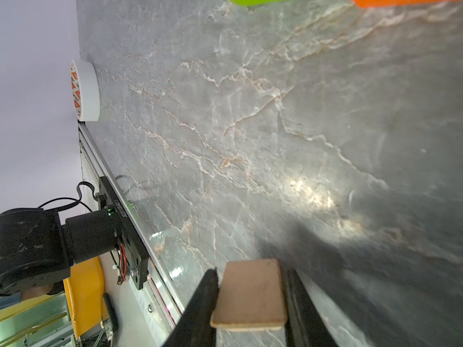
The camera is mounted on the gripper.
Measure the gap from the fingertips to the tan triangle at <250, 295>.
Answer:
~1.3 cm
